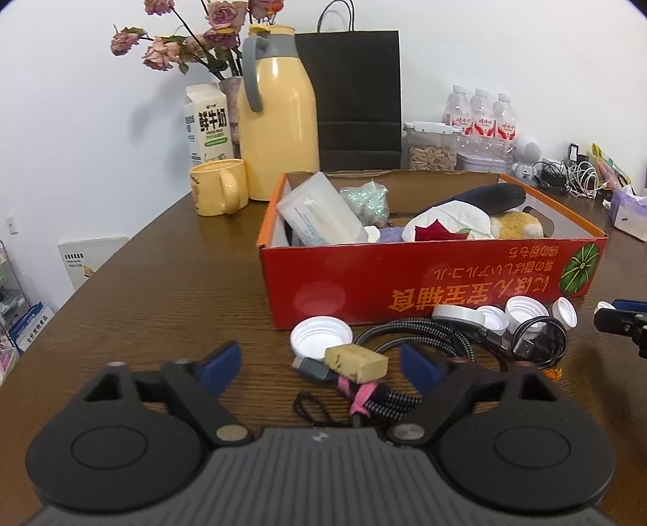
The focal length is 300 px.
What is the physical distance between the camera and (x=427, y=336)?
20.3 centimetres

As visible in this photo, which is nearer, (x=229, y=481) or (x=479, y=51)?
(x=229, y=481)

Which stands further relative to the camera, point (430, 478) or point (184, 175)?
point (184, 175)

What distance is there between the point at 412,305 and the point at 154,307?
234 millimetres

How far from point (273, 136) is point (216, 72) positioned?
0.795 ft

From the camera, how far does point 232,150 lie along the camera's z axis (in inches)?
22.02

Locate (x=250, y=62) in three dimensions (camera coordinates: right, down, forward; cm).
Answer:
(-10.0, -29.6, 35.0)

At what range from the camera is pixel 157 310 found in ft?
0.846

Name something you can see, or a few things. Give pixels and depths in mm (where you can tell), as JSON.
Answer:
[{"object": "crumbly tan block", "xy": [356, 362], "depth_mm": 152}, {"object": "matte black paper bag", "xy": [356, 101], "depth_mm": 526}, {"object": "smooth yellow jug", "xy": [279, 121], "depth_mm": 430}, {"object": "braided cable", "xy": [413, 336]}]

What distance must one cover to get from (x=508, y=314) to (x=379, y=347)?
10.9 centimetres

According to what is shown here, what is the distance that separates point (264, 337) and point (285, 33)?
0.466 meters

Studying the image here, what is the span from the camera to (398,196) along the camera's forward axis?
39.9 centimetres

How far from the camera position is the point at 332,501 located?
4.1 cm

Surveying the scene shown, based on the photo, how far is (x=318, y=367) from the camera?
6.81 inches

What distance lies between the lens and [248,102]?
1.351ft

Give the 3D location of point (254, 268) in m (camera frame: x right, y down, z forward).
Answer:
(-0.070, -0.002, 0.314)

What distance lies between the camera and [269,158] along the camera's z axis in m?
0.458

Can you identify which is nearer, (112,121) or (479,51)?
(479,51)
